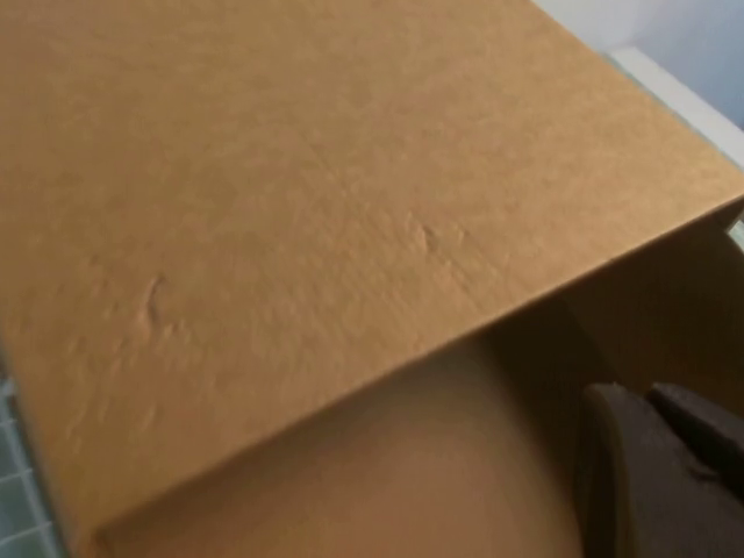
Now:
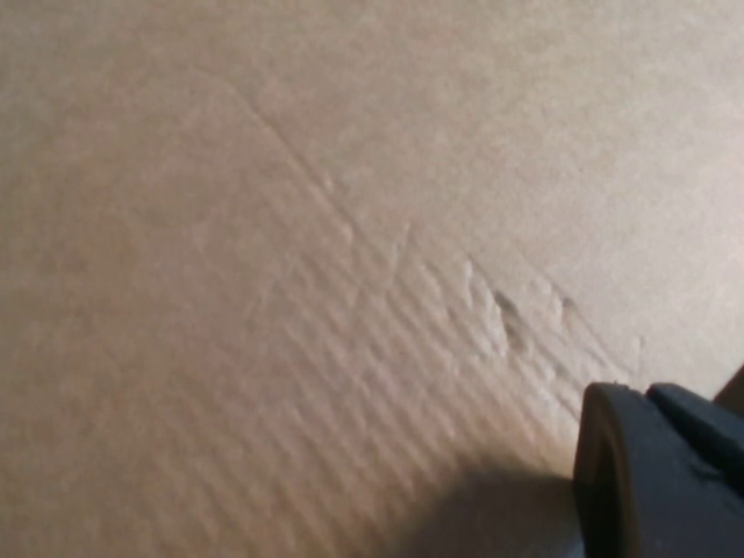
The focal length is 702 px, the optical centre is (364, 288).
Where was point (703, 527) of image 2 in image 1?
on the gripper
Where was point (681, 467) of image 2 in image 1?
on the gripper
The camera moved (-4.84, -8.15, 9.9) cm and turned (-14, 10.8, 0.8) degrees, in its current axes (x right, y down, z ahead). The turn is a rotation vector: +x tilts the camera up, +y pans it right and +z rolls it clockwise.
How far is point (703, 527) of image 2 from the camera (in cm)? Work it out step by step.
In image 1: it moves with the camera, so can't triangulate
Depth by eye ≈ 7.5 cm
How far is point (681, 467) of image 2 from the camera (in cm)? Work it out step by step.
In image 1: it moves with the camera, so can't triangulate
Depth by eye ≈ 8.8 cm
